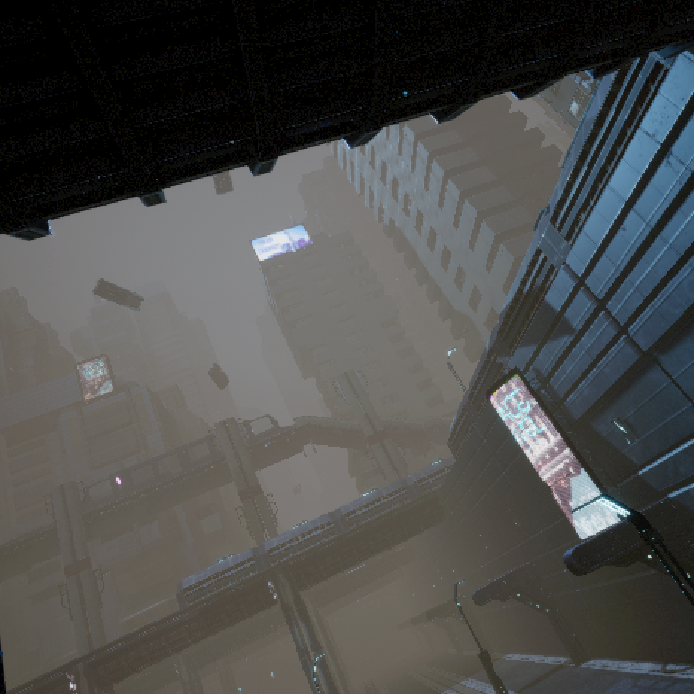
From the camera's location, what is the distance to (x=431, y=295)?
5859 cm

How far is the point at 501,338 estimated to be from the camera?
19.7m

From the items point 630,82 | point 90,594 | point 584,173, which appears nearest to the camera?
point 630,82

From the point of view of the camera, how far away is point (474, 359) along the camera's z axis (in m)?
54.1

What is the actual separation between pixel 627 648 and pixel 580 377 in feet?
40.4

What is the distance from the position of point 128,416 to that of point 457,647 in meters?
50.5

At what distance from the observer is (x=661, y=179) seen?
10.6 m

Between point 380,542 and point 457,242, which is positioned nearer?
point 380,542

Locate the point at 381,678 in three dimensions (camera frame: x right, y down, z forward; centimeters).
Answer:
(480, 4509, 6058)

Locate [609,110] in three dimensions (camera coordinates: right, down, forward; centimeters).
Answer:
(634, -561, 1180)

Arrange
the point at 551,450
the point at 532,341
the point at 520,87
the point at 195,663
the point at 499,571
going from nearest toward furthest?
1. the point at 520,87
2. the point at 532,341
3. the point at 551,450
4. the point at 499,571
5. the point at 195,663

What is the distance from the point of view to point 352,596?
205 ft

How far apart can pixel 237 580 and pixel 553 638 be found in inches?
798

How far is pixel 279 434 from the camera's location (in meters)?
51.3

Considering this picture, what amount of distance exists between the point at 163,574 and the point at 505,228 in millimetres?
52998

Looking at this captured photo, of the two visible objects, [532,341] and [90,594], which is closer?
[532,341]

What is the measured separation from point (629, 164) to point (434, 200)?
40348 mm

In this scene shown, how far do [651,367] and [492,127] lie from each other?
44162 millimetres

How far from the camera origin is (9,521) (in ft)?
232

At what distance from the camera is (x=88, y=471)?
62.5 m

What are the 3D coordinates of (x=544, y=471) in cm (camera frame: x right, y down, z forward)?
(847, 536, 1966)

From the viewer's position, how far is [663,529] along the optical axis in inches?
498

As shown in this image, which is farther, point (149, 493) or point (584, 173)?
point (149, 493)
